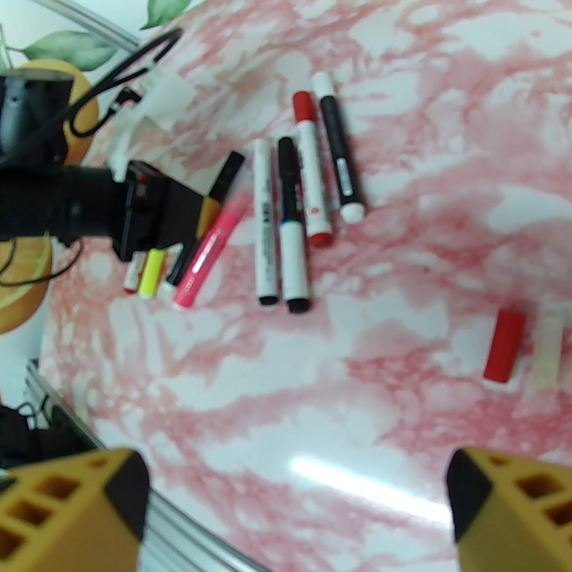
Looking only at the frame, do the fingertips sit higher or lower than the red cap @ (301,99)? Lower
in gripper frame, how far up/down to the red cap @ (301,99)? 8.3 cm up
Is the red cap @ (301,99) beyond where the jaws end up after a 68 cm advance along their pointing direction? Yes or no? No
